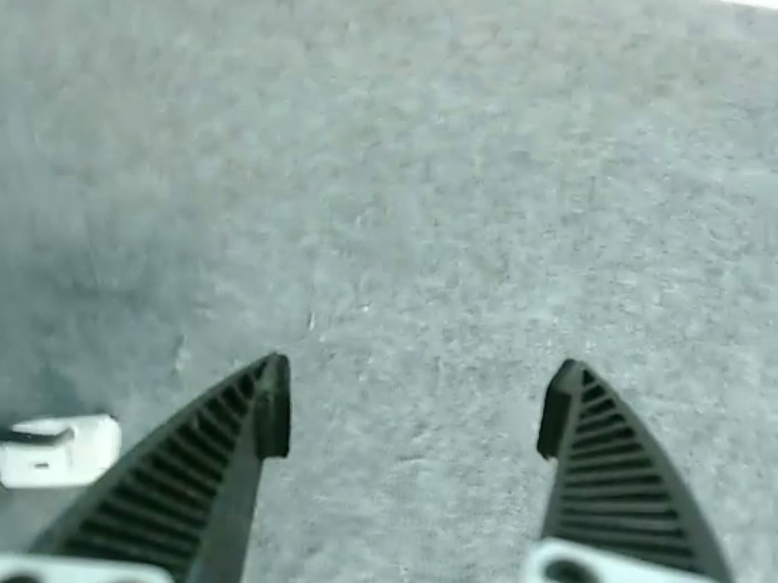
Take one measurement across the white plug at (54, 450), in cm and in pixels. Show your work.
Actual size ≈ 3.2 cm
Edge pixels: (52, 419), (57, 487)
Size in pixels = √((57 - 52)² + (487 - 419)²) = 68 px
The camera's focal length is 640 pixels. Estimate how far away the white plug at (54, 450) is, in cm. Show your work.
Depth = focal length × actual size / size in pixels = 640 × 3.2 / 68 = 30.1 cm
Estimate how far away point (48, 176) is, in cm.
36.3
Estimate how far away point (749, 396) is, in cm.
34.2
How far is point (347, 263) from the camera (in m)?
0.354
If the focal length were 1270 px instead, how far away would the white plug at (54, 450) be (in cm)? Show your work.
Depth = focal length × actual size / size in pixels = 1270 × 3.2 / 68 = 59.8 cm
